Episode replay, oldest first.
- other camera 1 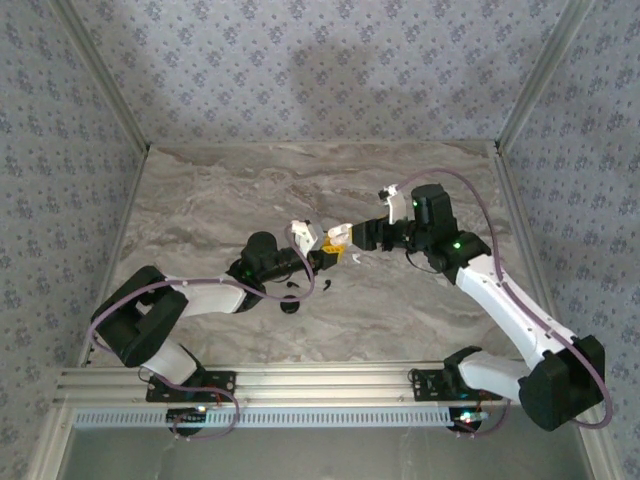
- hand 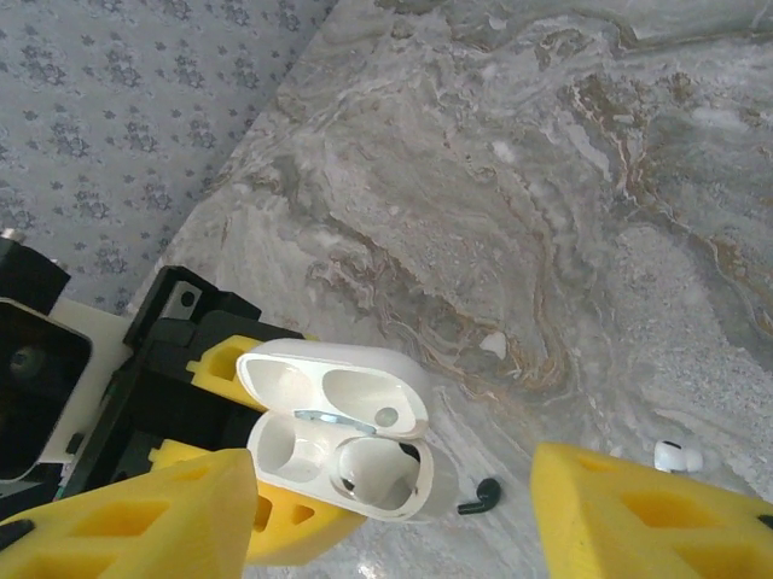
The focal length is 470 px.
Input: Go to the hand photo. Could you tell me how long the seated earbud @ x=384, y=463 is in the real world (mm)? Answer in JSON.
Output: {"estimate_mm": 23}
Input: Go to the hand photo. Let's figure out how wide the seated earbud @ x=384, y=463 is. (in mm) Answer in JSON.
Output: {"estimate_mm": 16}
